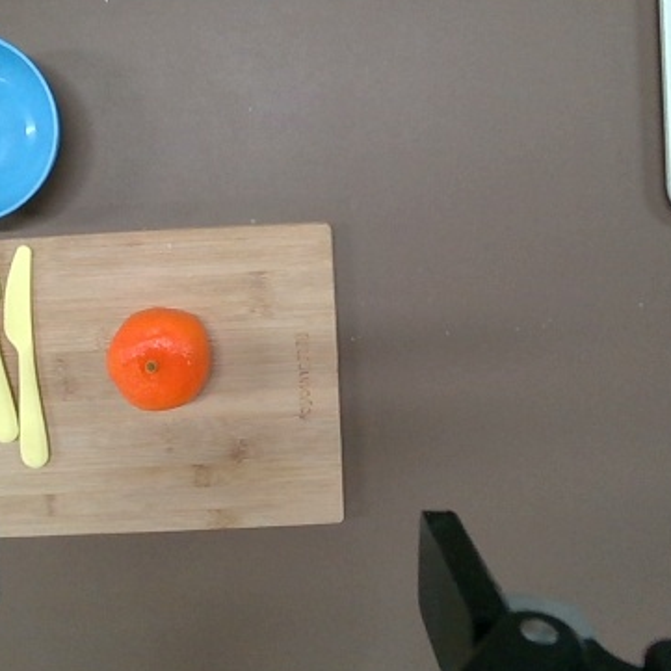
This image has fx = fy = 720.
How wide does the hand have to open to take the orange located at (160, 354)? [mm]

72 mm

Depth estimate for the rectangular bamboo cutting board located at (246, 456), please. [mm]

567 mm

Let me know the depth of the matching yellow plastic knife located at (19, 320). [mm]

555 mm

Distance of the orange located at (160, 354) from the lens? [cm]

50.0 cm

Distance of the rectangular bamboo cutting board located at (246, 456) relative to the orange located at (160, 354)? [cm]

12.6 cm

